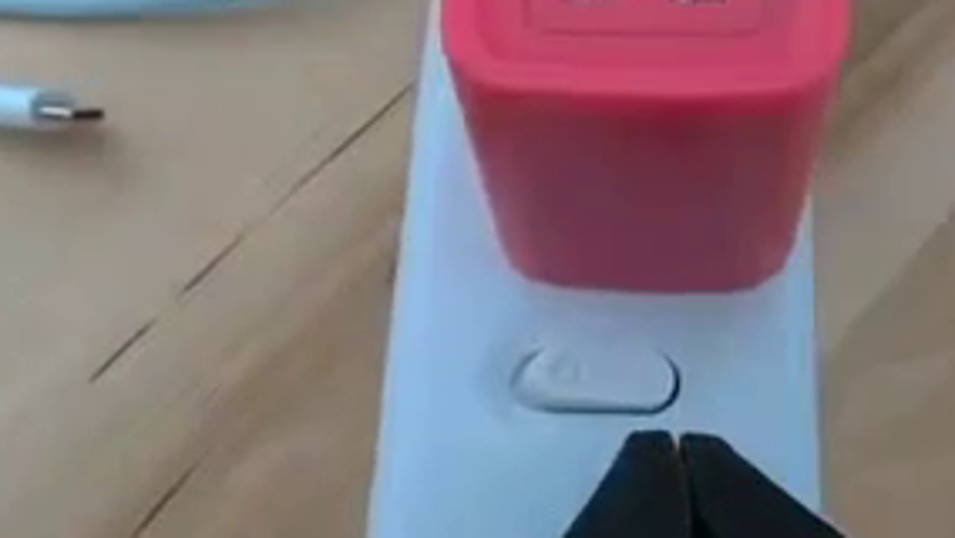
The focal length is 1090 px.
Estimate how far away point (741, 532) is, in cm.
8.2
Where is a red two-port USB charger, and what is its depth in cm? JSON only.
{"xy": [647, 21], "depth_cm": 8.6}
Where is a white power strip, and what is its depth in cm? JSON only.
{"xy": [509, 425], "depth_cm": 11.5}
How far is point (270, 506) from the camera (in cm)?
15.5
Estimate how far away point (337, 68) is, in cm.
18.0
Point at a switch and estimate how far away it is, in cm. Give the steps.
Pixel: (603, 378)
Edges: (513, 372), (677, 383)
Size in pixels = sqrt((677 - 513)^2 + (383 - 372)^2) = 164 px
Real size: about 1.7 cm
Depth = focal length * real size / size in pixels = 1090 * 1.7 / 164 = 11.3 cm
